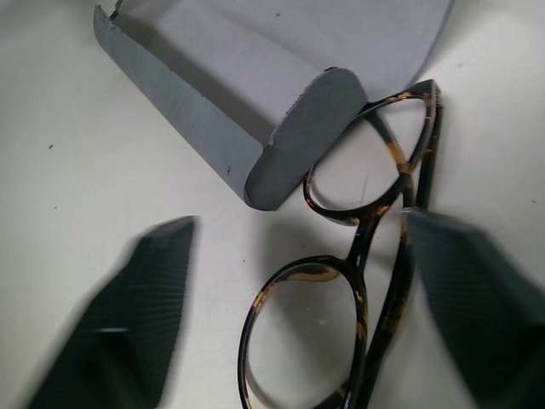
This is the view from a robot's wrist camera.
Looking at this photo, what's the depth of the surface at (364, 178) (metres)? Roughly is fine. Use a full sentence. Measured from the camera, the surface at (364, 178) is 0.13 m away.
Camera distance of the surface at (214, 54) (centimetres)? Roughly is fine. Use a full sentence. In this image, the depth of the surface at (214, 54) is roughly 19 cm.
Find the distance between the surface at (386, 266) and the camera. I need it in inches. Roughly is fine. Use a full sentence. The camera sees the surface at (386, 266) at a depth of 4 in.
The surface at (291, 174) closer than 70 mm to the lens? No.
